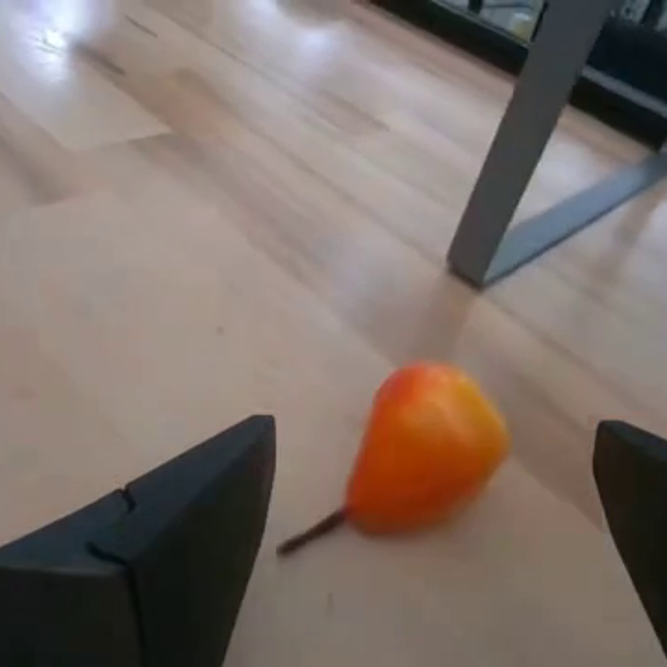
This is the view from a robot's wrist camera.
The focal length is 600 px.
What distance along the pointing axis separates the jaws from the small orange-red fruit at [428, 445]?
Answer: Around 6 millimeters to go.
